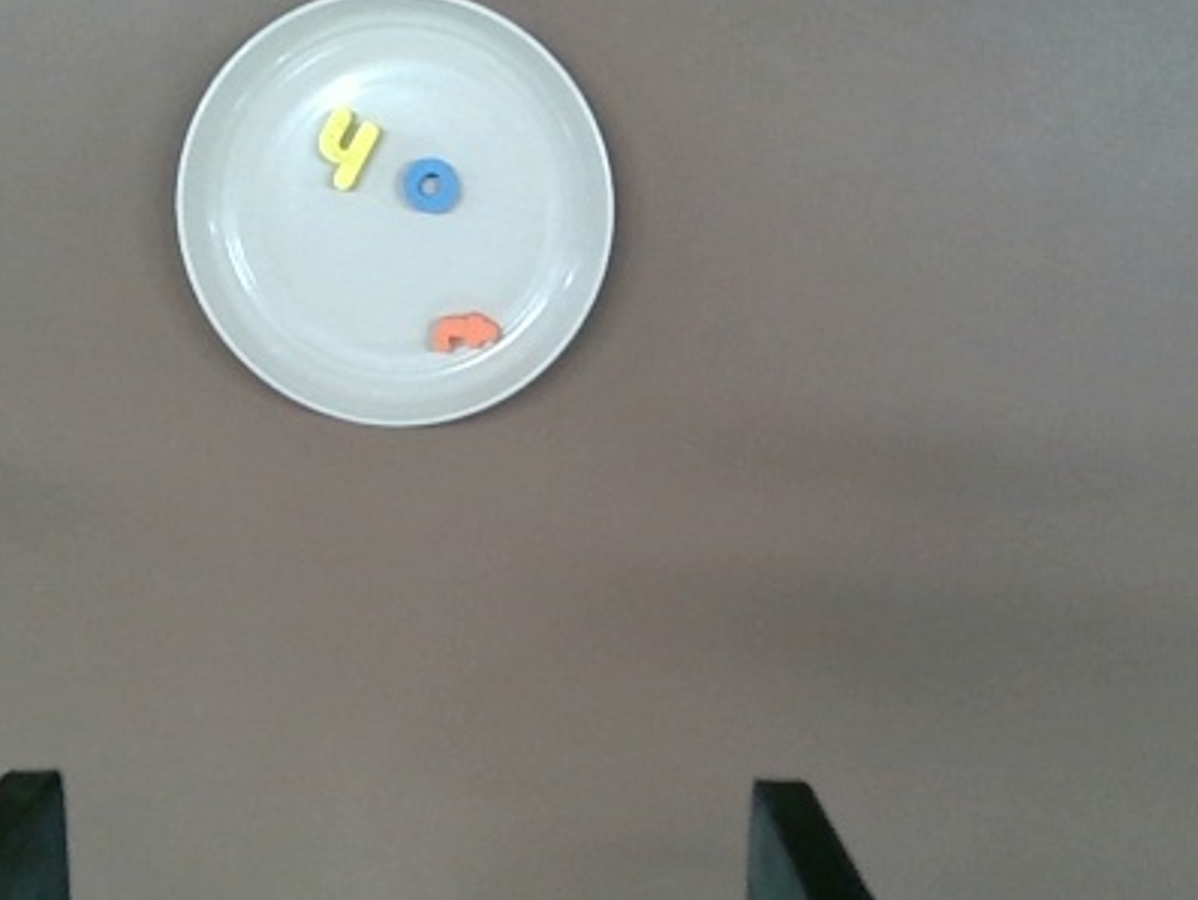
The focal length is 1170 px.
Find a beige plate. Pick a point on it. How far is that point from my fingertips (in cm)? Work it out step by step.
Where the fingertips would meet: at (418, 805), depth ≈ 16.4 cm
Beige plate: at (314, 299), depth ≈ 55.7 cm
Ahead = object depth - fingertip depth = 55.7 - 16.4 = 39.3 cm
Right of the fingertips ≈ -7.5 cm
Down from the fingertips ≈ -9.9 cm
Distance = sqrt(ahead^2 + right^2 + down^2) = sqrt(39.3^2 + (-7.5)^2 + (-9.9)^2) = 41.2 cm
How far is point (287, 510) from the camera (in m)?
0.588
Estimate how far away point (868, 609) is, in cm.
60.0
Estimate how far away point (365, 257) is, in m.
0.554
